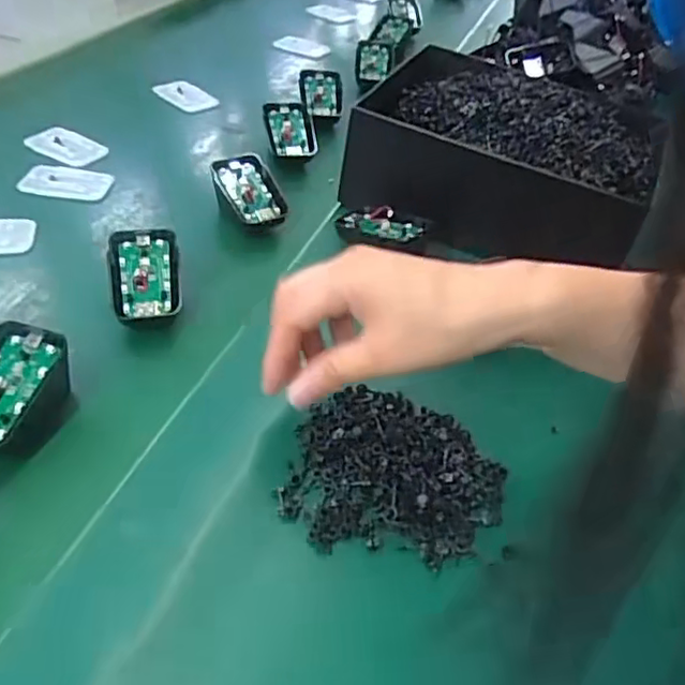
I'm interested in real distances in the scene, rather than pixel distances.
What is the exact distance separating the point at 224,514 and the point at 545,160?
35.8cm

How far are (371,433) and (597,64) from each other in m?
0.60

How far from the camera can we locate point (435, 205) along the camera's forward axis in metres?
0.49

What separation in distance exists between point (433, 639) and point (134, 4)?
3.023 ft

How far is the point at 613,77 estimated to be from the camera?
2.503 ft

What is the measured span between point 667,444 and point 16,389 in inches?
14.08

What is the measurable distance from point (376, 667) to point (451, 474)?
0.335 feet

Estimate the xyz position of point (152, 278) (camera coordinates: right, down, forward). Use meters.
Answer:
(-0.123, -0.042, 0.434)

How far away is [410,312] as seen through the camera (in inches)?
11.89

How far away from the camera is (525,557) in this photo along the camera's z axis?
0.34 meters

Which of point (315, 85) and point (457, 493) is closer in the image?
point (457, 493)

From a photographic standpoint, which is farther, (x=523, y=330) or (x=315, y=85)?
(x=315, y=85)

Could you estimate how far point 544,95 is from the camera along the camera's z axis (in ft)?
1.92

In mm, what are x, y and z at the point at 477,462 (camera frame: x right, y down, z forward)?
(76, 67, 376)

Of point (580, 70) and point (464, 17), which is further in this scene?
point (464, 17)

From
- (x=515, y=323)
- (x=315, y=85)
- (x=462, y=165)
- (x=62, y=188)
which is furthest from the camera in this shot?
(x=315, y=85)

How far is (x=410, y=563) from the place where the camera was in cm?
33.0

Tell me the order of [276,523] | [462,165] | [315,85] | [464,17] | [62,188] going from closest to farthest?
[276,523], [462,165], [62,188], [315,85], [464,17]

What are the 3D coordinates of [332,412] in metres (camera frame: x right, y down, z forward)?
(-0.005, 0.040, 0.385)

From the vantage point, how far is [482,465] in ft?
1.23

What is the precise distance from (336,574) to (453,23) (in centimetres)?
111.1

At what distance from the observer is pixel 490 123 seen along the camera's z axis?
0.54 m

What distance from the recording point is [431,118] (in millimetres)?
532
